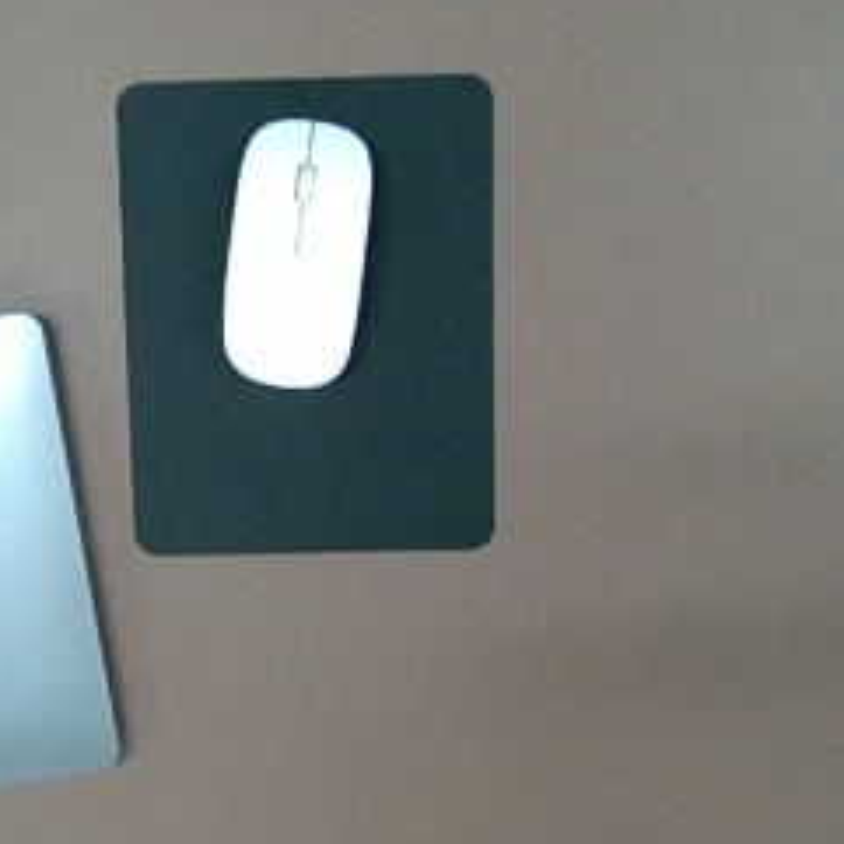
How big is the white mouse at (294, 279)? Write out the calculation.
Actual span ≈ 11.4 cm
Opposite edges: (282, 387), (312, 119)
Span in pixels = √((312 - 282)² + (387 - 119)²) = 270 px
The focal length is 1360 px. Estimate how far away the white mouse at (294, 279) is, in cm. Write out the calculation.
Depth = focal length × actual span / span in pixels = 1360 × 11.4 / 270 = 57.4 cm
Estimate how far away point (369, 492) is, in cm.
62.0
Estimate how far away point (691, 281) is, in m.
0.604
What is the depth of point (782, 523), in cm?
62.1
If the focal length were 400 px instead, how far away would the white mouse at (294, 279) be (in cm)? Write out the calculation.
Depth = focal length × actual span / span in pixels = 400 × 11.4 / 270 = 16.9 cm
